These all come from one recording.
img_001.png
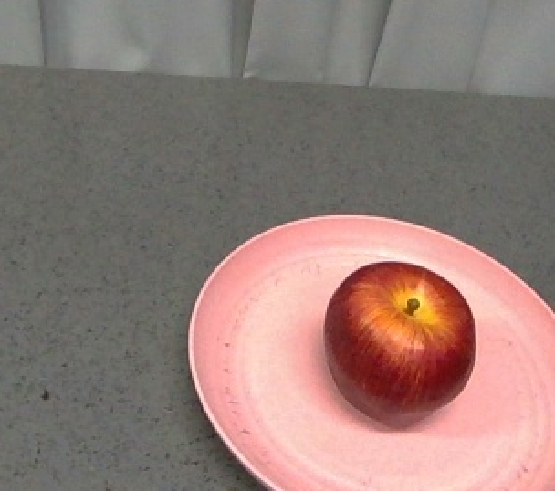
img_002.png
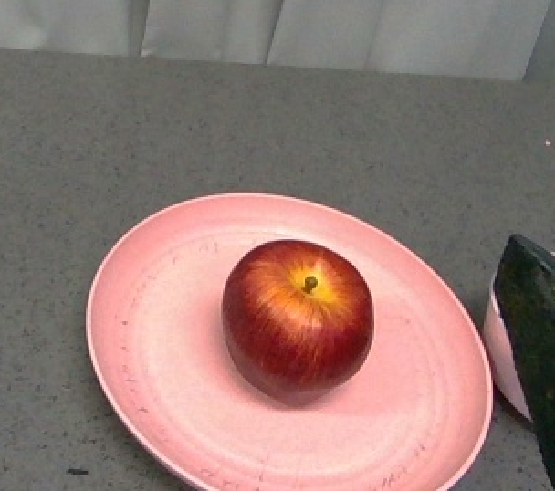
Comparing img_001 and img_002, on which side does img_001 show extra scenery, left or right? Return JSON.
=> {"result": "left"}
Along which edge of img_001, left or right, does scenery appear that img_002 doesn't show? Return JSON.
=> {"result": "left"}
